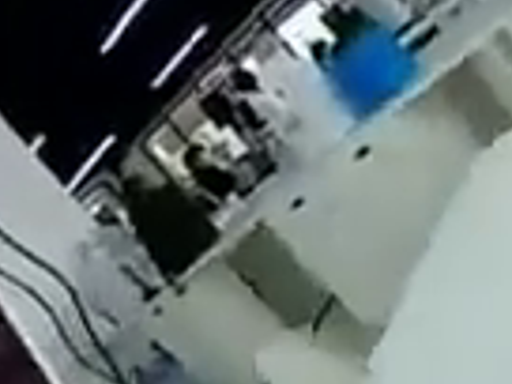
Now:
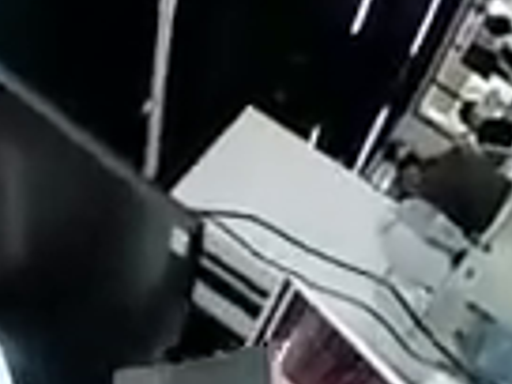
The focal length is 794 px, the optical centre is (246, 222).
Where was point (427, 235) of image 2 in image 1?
[123, 263]
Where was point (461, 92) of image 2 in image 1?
[191, 136]
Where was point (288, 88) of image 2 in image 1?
[22, 89]
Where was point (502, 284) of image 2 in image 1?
[189, 328]
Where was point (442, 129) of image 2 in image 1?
[163, 167]
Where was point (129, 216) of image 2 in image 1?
out of view
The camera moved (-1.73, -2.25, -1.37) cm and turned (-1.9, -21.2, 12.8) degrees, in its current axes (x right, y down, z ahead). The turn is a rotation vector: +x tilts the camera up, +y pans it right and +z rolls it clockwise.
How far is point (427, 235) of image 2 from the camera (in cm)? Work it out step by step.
In image 1: (123, 263)
Lens distortion: small
Without the rotation = (123, 263) rotated by (1.9, 21.2, -12.8) degrees = (427, 230)
Parallax in y = 230 − 235 = -5 px, too small to triangulate
Estimated depth ≈ 396.5 cm
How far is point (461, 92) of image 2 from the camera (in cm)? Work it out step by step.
In image 1: (191, 136)
Lens distortion: too large to triangulate
Estimated depth ≈ 531.3 cm
